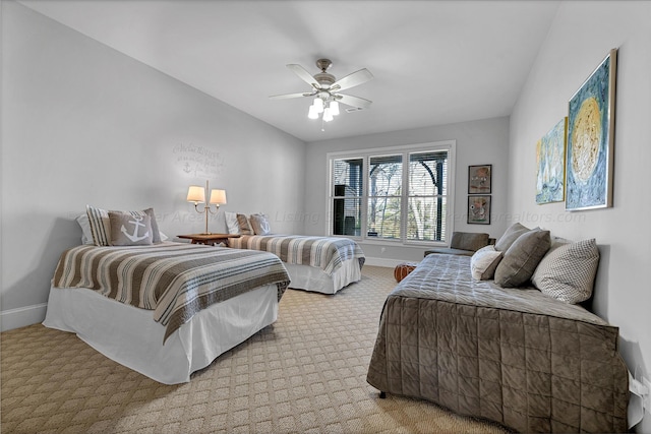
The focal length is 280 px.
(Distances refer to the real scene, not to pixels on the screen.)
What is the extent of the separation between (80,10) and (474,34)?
137 inches

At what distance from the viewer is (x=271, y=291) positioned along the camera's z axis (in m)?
2.45

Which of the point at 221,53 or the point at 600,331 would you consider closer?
the point at 600,331

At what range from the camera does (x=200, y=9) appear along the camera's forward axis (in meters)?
2.35

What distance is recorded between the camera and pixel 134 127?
10.4ft

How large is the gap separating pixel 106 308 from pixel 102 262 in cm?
34

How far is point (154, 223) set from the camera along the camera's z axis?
304cm

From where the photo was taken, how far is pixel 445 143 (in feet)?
16.8

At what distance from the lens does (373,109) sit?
448cm

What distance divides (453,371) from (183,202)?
3614 millimetres

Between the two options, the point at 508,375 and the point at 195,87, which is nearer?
the point at 508,375

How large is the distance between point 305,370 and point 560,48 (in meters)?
3.07

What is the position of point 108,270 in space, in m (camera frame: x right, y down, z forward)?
(-1.57, 0.39, 2.04)

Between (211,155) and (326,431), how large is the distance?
149 inches

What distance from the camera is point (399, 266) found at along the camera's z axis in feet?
13.6

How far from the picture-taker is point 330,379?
5.76 ft

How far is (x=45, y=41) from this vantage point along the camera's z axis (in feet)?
8.16

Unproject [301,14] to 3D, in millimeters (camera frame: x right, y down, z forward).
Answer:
(-200, -1696, 2357)

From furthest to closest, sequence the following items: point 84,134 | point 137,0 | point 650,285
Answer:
point 84,134 > point 137,0 > point 650,285

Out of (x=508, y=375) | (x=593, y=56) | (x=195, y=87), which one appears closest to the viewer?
(x=508, y=375)

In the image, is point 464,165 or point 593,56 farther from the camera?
point 464,165

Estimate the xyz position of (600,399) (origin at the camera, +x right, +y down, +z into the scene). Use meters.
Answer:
(1.13, 0.75, 1.15)

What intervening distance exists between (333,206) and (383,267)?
175 centimetres
